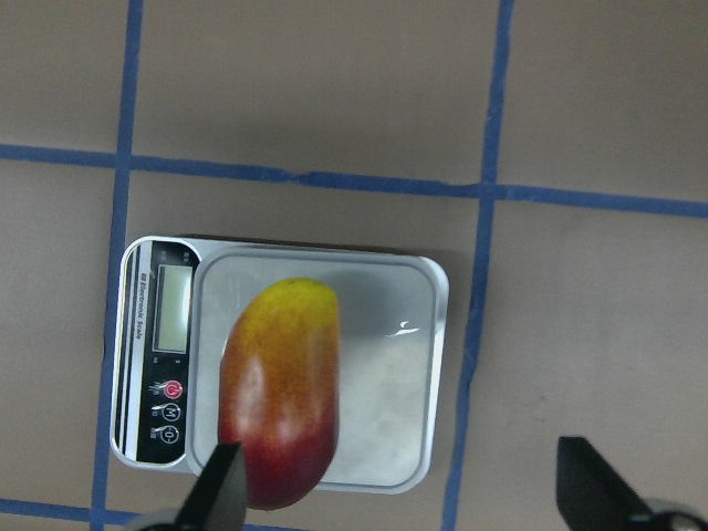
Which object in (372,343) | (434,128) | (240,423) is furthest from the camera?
(434,128)

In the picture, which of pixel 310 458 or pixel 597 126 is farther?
pixel 597 126

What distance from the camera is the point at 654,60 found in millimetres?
334

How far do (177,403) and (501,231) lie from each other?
9.28 inches

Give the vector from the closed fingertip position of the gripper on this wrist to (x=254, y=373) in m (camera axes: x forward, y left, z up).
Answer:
(0.090, 0.062, 0.006)

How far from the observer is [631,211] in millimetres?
338

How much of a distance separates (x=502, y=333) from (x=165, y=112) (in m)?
0.269

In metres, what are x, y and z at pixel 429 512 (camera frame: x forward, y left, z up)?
(0.348, -0.049, -0.166)

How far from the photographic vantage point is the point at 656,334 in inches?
13.41

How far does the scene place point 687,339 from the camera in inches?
13.40

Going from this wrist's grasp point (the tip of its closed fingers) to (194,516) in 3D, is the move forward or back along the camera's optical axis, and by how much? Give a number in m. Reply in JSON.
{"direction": "back", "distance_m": 0.048}

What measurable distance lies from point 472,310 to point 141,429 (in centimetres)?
22.7

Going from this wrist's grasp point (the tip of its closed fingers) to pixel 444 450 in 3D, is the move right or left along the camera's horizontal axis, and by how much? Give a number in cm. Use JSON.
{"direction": "right", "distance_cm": 4.6}

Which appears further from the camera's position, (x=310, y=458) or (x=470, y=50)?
(x=470, y=50)

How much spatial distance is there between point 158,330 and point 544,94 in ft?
0.957

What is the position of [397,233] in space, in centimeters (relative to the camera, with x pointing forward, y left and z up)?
(34.2, -2.7, 2.2)

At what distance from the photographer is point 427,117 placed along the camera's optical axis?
338 mm

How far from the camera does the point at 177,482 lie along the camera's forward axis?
13.82 inches

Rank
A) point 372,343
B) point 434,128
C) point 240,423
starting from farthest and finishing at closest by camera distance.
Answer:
point 434,128, point 372,343, point 240,423

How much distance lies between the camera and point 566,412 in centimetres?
34.4

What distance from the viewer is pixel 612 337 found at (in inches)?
13.44

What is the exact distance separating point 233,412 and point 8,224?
0.728 feet

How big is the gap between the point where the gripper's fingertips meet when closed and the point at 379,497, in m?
0.212

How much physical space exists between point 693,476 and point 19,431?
45.9 centimetres

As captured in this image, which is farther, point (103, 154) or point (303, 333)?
point (103, 154)

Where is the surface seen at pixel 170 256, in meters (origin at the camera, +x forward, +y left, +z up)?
(0.324, 0.117, 0.007)

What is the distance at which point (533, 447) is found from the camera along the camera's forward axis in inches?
13.58
